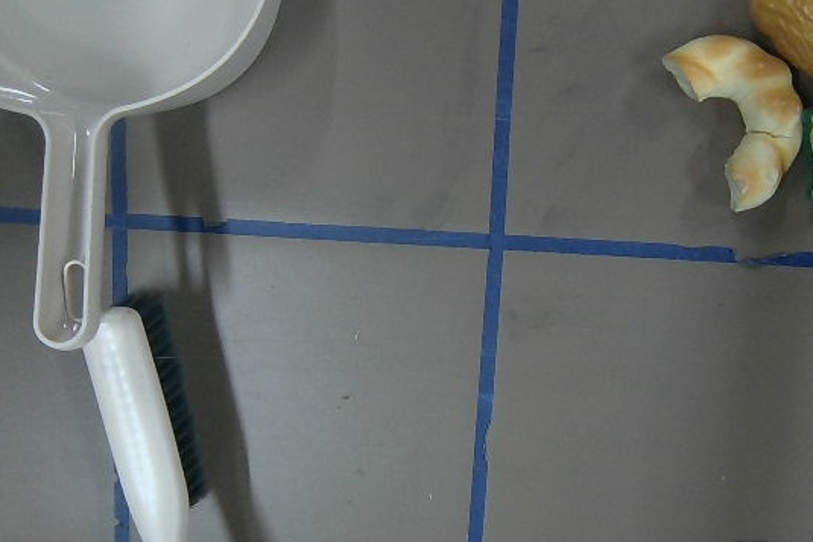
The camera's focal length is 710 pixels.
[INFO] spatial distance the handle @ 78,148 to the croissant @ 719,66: 363 millimetres
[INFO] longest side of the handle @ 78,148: 128 millimetres
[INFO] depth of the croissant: 407 millimetres
